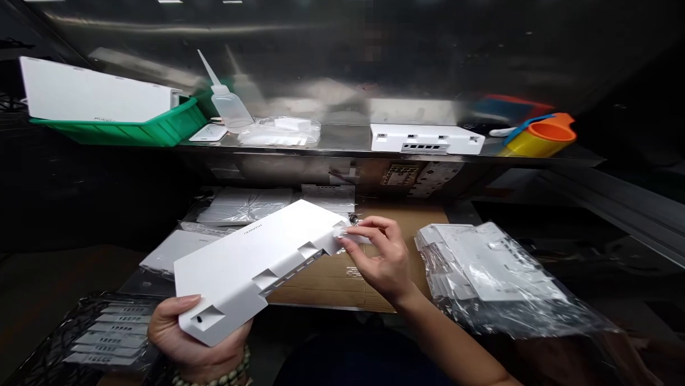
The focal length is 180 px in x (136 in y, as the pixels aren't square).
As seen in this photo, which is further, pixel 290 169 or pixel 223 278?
pixel 290 169

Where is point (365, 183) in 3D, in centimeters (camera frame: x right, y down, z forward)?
(9.4, -5.0, 73.7)

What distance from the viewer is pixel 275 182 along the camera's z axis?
76.4 centimetres

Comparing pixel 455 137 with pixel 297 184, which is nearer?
pixel 455 137

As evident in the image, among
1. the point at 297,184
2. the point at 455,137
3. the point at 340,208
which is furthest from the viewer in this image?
the point at 297,184

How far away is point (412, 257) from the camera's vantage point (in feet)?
1.92

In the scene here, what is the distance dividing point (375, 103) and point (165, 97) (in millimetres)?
471

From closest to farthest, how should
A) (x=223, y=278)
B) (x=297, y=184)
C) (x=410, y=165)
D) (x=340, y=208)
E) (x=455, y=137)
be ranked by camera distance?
(x=223, y=278)
(x=455, y=137)
(x=410, y=165)
(x=340, y=208)
(x=297, y=184)

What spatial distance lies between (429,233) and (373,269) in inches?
13.67

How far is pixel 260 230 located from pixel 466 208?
807 mm

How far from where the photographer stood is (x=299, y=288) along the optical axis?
49.0 centimetres

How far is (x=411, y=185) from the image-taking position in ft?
2.31

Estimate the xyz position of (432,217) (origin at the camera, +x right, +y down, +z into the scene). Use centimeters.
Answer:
(36.6, 13.1, 70.8)

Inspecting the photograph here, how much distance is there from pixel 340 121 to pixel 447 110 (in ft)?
0.88

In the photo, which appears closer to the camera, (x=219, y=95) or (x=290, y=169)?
(x=219, y=95)

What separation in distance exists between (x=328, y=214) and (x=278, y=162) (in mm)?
673

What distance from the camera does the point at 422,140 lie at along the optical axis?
37.1cm

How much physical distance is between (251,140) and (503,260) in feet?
2.30

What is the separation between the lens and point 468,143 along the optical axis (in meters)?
0.36

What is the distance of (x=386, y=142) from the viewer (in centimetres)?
37.8

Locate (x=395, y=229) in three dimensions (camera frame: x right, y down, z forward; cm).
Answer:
(7.0, 6.4, 23.1)

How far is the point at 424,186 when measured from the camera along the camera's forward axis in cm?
70.7

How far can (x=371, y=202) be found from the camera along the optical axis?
773 mm
